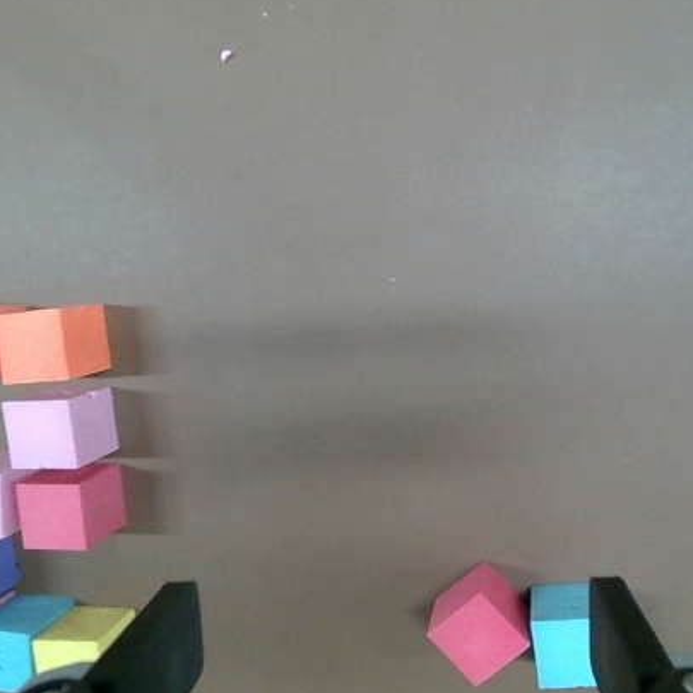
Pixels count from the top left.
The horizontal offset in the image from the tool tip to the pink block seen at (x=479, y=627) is 0.045 meters to the right.
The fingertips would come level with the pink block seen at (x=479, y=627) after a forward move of 0.340 meters.
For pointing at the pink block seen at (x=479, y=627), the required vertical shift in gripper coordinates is down.
